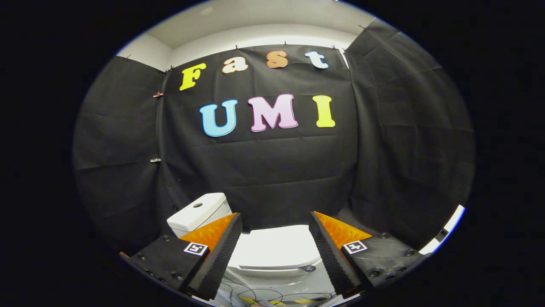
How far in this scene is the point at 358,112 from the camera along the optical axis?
93.7 cm

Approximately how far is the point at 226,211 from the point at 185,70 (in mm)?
1776

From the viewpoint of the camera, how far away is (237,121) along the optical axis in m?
0.99

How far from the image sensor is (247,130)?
988 millimetres

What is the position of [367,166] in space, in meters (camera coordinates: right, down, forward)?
(0.697, 0.064, 0.907)

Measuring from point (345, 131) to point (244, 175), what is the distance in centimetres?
86.9

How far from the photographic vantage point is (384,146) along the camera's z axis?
751 mm

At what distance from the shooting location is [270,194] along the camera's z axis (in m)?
1.01

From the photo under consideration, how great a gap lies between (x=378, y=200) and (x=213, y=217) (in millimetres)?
1052

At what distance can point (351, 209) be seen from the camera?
3.421ft

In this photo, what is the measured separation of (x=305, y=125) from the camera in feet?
3.23

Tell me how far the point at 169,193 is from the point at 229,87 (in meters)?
1.25

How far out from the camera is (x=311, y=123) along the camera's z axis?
3.228ft

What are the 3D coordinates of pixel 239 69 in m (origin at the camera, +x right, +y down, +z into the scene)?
(-0.359, -0.985, 1.035)

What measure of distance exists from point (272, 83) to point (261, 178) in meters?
0.89

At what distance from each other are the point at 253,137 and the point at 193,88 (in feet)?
3.00

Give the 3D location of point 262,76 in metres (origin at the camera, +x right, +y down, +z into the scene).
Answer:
(-0.120, -0.823, 1.018)

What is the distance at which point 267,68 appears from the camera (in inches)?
40.25
